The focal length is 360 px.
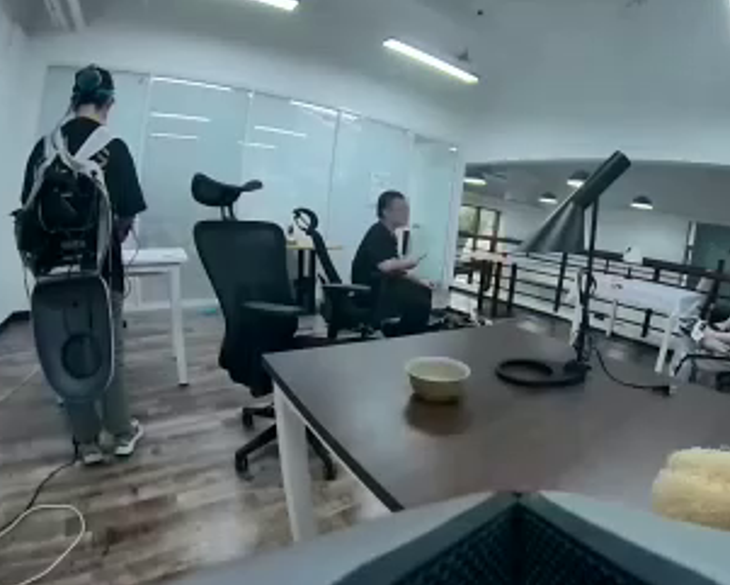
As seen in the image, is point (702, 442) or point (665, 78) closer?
point (702, 442)

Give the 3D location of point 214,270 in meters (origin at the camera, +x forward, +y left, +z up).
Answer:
(1.565, 0.614, 0.089)

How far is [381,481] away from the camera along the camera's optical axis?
0.412 m

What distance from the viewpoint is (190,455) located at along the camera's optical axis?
1631 mm

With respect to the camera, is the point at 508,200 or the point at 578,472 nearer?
the point at 578,472

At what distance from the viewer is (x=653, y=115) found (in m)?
2.746

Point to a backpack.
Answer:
(78, 258)

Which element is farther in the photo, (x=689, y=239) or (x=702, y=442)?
(x=689, y=239)

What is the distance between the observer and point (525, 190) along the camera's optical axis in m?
5.219

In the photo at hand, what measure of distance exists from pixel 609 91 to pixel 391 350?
4060mm

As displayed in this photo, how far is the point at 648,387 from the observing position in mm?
629

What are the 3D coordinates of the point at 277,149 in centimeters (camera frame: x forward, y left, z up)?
(429.7, 105.4, 161.0)

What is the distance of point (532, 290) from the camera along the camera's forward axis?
175.84 inches

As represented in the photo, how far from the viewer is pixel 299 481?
0.768m

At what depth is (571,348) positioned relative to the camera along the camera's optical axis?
923 millimetres

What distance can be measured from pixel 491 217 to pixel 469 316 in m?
2.462

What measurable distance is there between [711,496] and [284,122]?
4.748 metres

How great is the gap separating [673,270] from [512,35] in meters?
3.486
